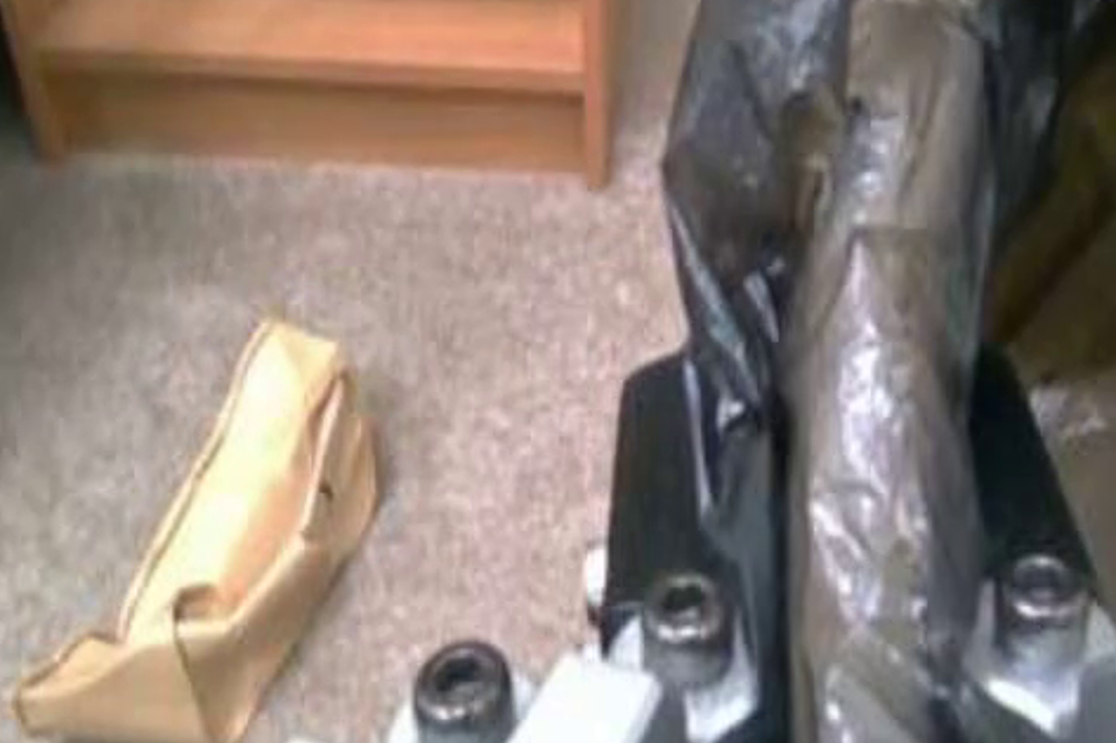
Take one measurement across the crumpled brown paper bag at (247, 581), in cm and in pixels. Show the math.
Physical span: about 7.8 cm
Opposite edges: (162, 524), (311, 623)
Apparent span = sqrt((311 - 162)^2 + (623 - 524)^2) = 179 px
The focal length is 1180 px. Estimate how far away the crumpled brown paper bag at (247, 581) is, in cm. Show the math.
Depth = focal length * physical span / apparent span = 1180 * 7.8 / 179 = 51.4 cm
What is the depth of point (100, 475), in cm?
60.9
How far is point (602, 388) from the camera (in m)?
0.670
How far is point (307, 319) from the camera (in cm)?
69.8
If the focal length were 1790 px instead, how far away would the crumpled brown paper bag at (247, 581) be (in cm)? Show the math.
Depth = focal length * physical span / apparent span = 1790 * 7.8 / 179 = 78.0 cm
